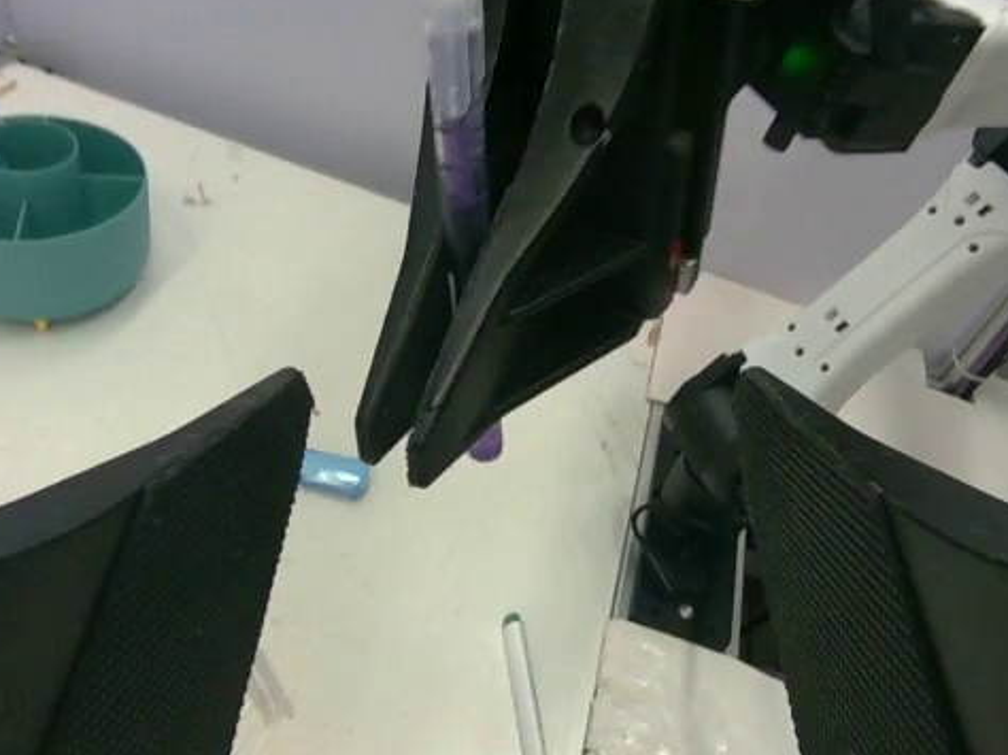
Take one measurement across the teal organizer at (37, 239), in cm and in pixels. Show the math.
Real size ~ 14.5 cm
Edges: (5, 117), (67, 317)
Size in the image = sqrt((67 - 5)**2 + (317 - 117)**2) = 209 px
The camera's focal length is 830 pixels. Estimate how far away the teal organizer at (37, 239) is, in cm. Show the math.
Distance from the camera = focal length * real size / size in the image = 830 * 14.5 / 209 = 57.6 cm
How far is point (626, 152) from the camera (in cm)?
19.1
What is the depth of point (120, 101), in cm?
82.8
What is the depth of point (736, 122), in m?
0.75
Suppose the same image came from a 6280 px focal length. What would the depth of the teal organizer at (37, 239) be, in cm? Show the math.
Distance from the camera = focal length * real size / size in the image = 6280 * 14.5 / 209 = 435.7 cm
